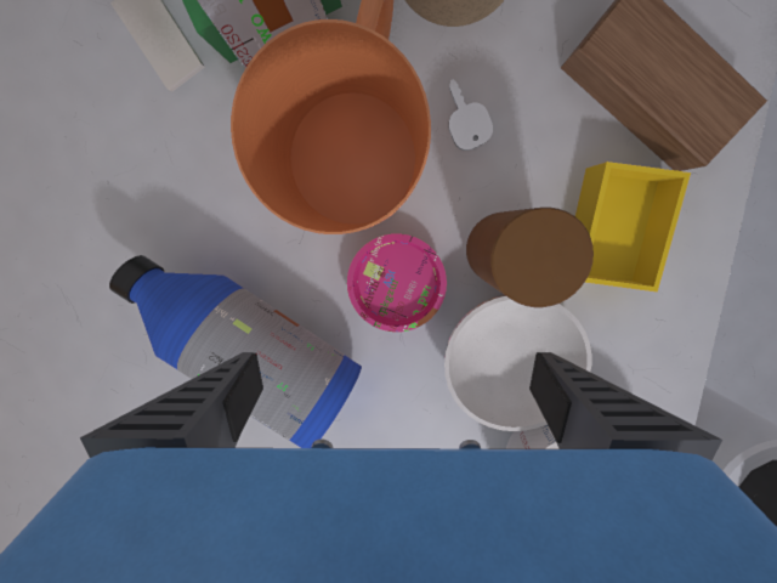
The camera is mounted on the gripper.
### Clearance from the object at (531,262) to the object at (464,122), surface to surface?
4.6cm

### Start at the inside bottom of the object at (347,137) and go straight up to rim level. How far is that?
7.8cm

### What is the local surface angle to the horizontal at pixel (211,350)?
10°

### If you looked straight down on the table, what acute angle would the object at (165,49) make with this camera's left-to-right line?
58°

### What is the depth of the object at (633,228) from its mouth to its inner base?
2.3cm

